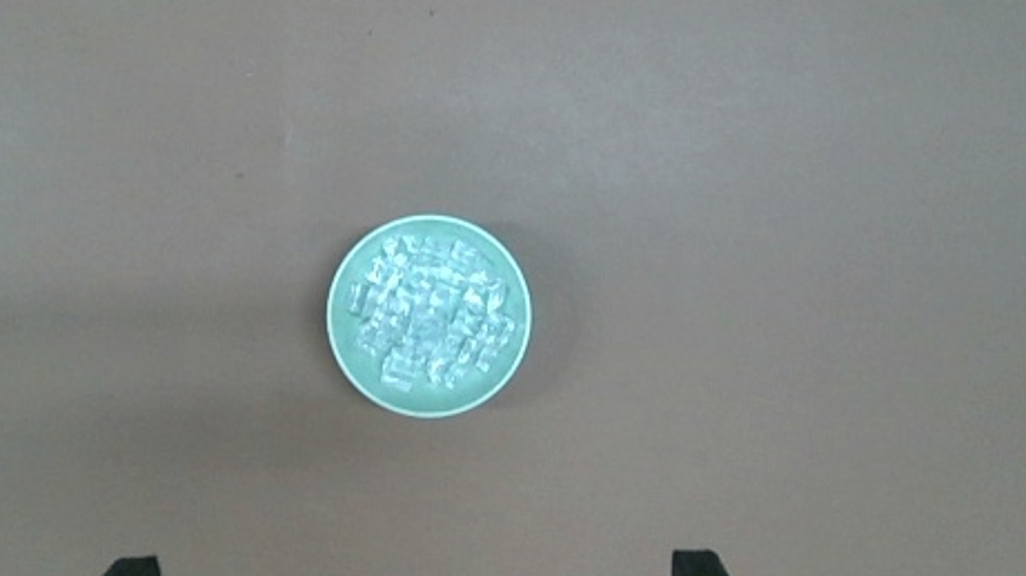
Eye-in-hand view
Before the grasp: does the pale green bowl fit within a 74 mm grip aperture? Return a boolean. -> False
Along the viewing direction, how far away is the pale green bowl, in millimetres? Digits only. -> 593
